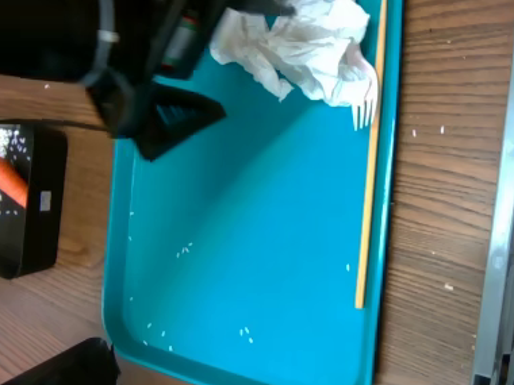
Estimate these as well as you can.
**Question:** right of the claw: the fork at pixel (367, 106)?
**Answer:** Yep.

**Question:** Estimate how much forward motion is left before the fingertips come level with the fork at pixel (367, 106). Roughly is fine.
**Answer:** 26 cm.

